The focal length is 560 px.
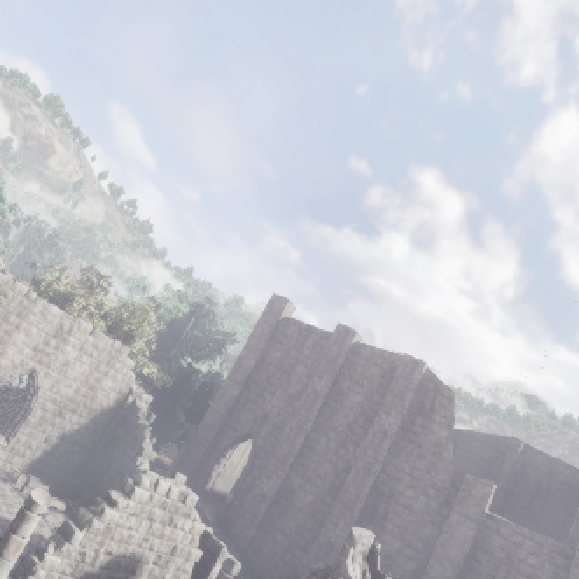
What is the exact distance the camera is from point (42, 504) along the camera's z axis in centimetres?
1280

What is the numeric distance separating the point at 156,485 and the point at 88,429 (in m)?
10.2

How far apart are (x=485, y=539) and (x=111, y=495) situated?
17.7 m

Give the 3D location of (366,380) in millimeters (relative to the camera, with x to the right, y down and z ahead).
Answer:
(4164, 4893, 31777)

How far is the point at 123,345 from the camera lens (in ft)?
89.5

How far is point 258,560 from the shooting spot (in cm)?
3002

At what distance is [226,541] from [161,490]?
12440 mm

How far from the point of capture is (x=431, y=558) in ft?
88.7

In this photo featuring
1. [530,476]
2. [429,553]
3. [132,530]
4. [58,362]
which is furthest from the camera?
[530,476]

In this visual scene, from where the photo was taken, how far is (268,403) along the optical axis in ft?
109

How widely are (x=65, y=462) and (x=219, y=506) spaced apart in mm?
9229

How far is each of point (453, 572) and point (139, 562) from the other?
1490 cm

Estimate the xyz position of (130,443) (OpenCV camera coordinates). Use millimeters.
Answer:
(-7449, 7027, 26519)

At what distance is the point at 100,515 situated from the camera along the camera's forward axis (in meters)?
17.2

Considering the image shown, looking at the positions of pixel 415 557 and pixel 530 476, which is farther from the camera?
pixel 530 476

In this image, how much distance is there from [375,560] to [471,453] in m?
20.9

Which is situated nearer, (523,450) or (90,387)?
(90,387)

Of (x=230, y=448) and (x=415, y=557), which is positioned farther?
(x=230, y=448)

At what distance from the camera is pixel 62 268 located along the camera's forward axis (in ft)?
95.8

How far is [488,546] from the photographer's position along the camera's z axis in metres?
26.7

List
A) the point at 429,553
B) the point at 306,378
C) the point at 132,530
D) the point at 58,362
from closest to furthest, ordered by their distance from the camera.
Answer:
1. the point at 132,530
2. the point at 58,362
3. the point at 429,553
4. the point at 306,378

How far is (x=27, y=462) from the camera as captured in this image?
25.3m

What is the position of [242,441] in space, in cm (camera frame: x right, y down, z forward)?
(-282, 865, 3331)
